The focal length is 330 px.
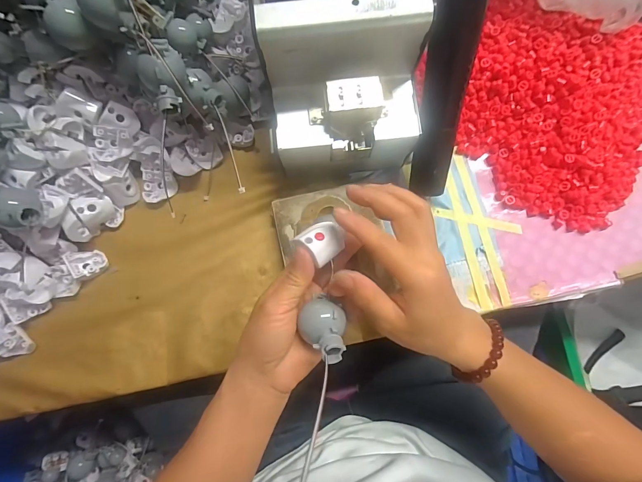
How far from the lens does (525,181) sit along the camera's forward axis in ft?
1.13

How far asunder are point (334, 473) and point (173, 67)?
39.0cm

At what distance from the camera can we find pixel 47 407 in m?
0.33

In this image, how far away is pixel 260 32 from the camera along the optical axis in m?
0.23

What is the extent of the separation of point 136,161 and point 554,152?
431 mm

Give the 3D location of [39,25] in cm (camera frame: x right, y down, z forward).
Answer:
(-22.0, -16.9, 26.0)

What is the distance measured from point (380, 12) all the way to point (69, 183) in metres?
0.31

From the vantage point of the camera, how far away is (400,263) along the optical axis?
0.713 feet

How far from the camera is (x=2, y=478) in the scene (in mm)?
595

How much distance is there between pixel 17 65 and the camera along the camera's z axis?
11.36 inches

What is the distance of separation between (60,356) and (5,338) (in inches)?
1.93

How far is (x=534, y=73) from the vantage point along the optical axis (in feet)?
1.12

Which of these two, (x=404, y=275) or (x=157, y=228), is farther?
(x=157, y=228)

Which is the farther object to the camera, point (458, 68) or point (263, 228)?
point (263, 228)

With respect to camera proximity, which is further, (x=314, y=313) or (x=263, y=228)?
(x=263, y=228)

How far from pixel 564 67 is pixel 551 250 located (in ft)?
0.62

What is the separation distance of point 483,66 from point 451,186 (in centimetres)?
12.9

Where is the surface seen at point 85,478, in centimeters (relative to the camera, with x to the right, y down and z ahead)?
(-37.9, 38.2, 53.4)

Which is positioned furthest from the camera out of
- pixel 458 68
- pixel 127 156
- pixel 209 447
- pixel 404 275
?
pixel 127 156

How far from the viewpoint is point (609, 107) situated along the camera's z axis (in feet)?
1.13

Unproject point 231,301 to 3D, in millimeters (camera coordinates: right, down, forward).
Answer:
(-91, 61, 335)

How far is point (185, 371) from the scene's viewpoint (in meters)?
0.33

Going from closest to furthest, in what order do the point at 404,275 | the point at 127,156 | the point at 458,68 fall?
the point at 404,275 < the point at 458,68 < the point at 127,156
